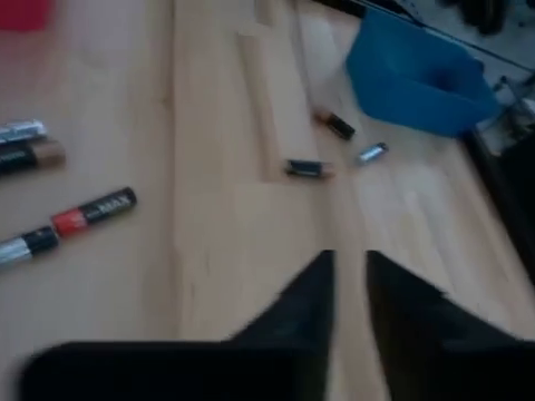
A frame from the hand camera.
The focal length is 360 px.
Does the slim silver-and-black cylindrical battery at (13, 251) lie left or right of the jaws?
left
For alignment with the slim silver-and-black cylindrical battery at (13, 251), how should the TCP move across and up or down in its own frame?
176 mm to the left; 38 mm down
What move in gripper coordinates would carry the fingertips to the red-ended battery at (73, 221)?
157 mm to the left; 31 mm down; 104 mm forward
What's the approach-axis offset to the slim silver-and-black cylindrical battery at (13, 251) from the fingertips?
approximately 79 mm
